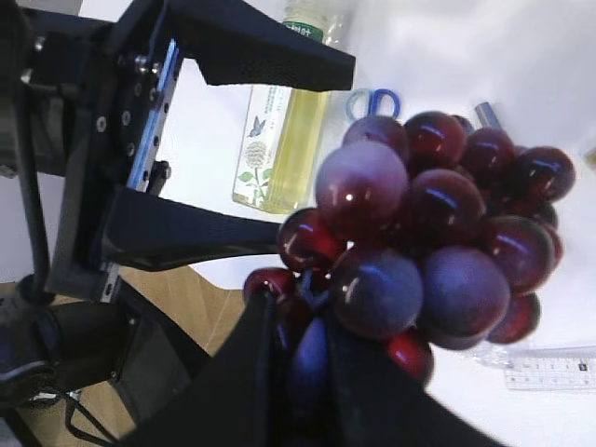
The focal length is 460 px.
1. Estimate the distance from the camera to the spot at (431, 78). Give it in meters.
0.398
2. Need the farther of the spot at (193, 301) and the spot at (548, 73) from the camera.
spot at (193, 301)
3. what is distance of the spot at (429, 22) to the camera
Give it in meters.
0.400
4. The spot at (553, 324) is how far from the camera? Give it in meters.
0.347
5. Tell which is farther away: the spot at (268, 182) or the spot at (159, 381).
spot at (159, 381)
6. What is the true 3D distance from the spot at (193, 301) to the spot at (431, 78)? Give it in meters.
1.454
